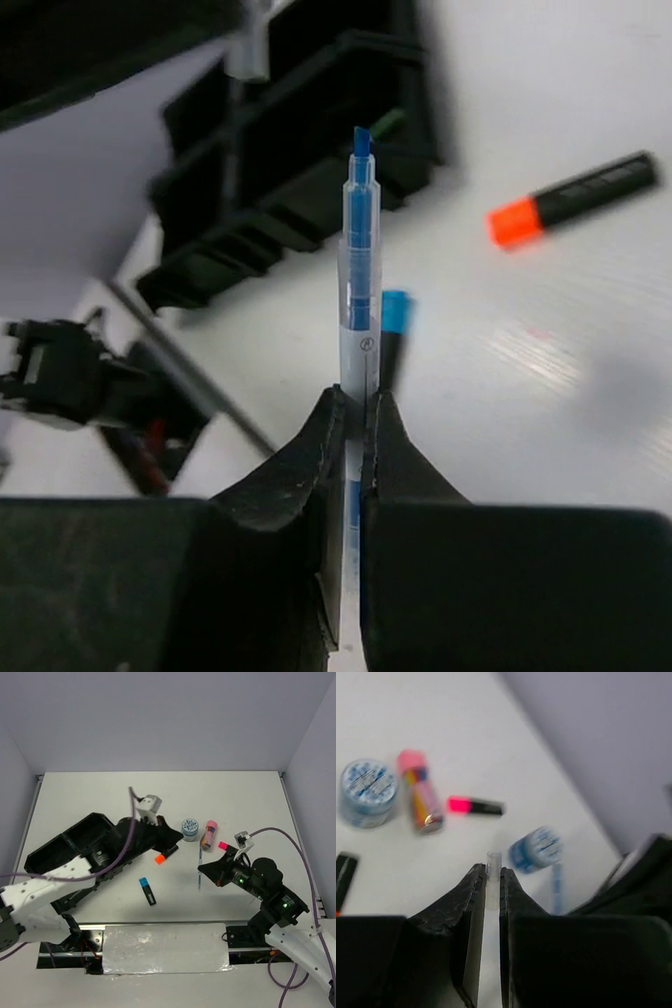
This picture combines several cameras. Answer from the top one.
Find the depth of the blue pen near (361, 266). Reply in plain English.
From where the picture was taken, the blue pen near (361, 266) is about 121 millimeters away.
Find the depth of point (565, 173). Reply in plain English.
From where the picture was taken, point (565, 173) is about 350 millimeters away.
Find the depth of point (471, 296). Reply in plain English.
From where the picture was taken, point (471, 296) is about 370 millimeters away.
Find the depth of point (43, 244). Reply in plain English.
From where the picture was taken, point (43, 244) is about 742 millimeters away.
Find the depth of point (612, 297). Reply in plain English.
From where the picture was taken, point (612, 297) is about 303 millimeters away.
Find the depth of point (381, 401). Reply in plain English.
From where the picture was taken, point (381, 401) is about 132 millimeters away.
